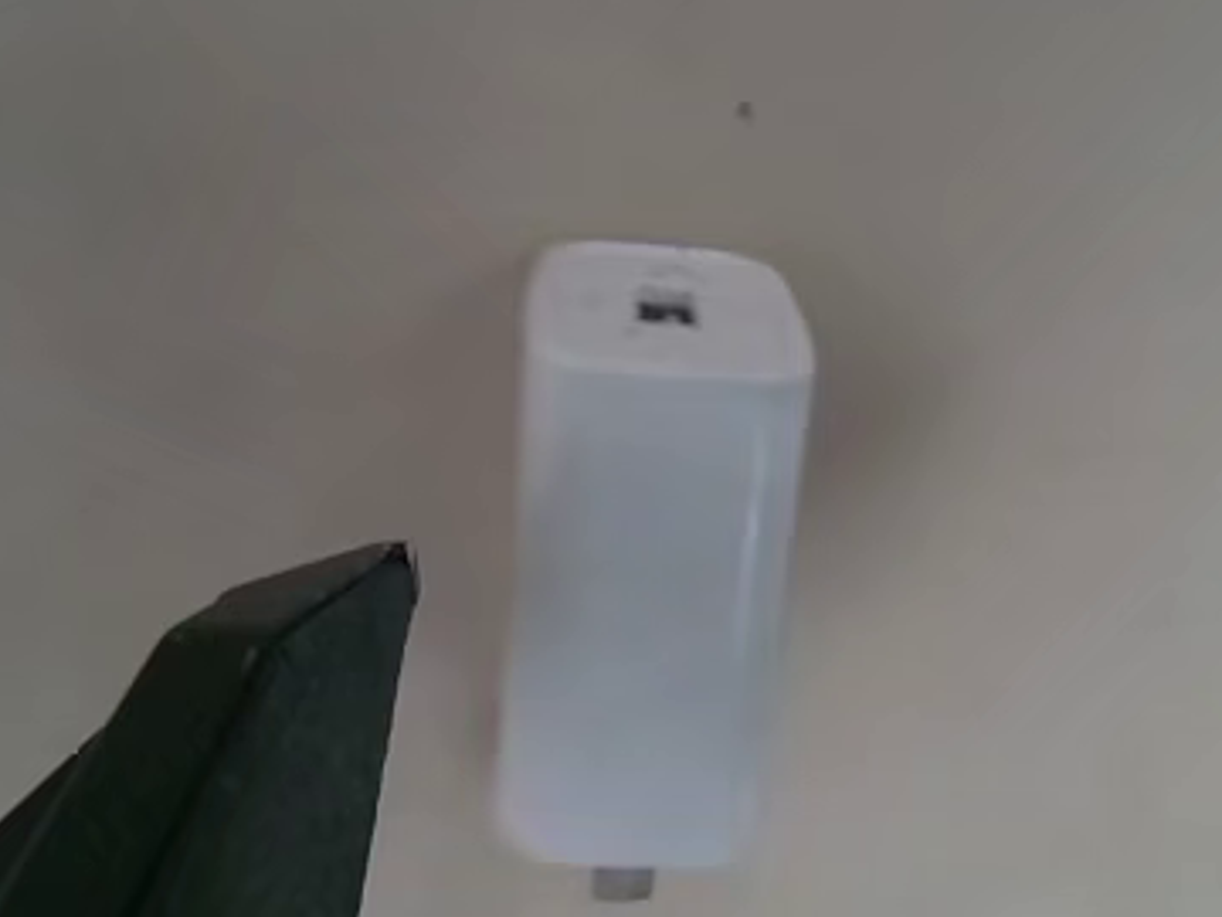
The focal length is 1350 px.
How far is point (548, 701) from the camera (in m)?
0.11
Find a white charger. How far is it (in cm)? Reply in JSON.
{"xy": [646, 558], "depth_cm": 10.8}
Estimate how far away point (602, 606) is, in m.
0.11
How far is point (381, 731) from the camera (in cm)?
9.4
